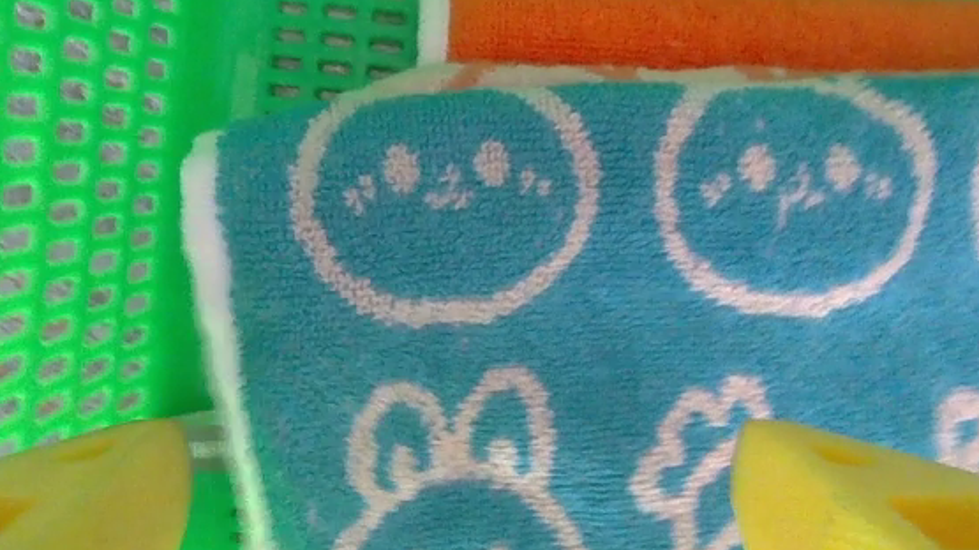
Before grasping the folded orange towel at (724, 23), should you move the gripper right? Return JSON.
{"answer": true}
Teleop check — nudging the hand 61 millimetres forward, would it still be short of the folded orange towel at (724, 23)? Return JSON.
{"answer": true}
